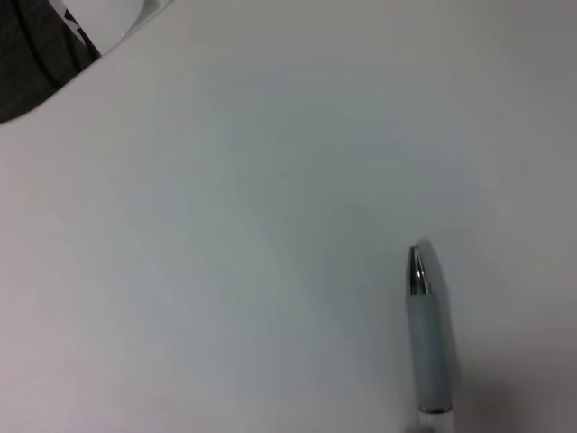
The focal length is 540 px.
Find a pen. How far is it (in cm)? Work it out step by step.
Position in the image: (427, 346)
Edge pixels: (410, 342), (442, 338)
Apparent span = sqrt((442 - 410)^2 + (342 - 338)^2) = 32 px
Actual span ≈ 1.1 cm
Depth = focal length * actual span / apparent span = 540 * 1.1 / 32 = 18.6 cm
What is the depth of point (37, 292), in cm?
20.2
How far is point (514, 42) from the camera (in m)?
0.192
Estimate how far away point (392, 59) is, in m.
0.194
